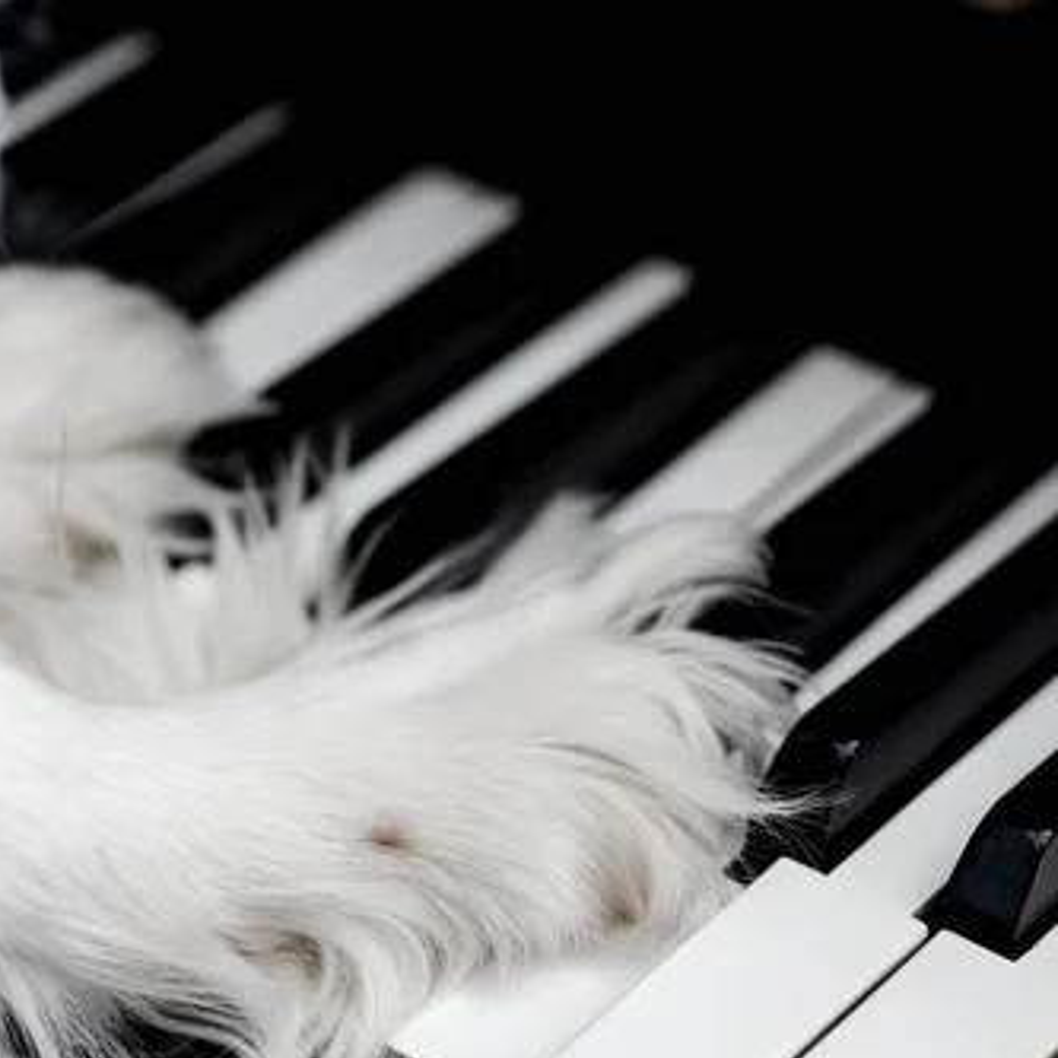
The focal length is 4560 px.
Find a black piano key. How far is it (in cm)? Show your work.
Location: (414, 354)
Edge pixels: (208, 474), (630, 252)
Size in pixels = √((630 - 208)² + (474 - 252)²) = 477 px
Real size ≈ 6.5 cm
Distance = focal length × real size / size in pixels = 4560 × 6.5 / 477 = 62.1 cm
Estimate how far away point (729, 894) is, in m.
0.523
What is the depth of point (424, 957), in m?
0.520
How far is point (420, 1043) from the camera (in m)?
0.510
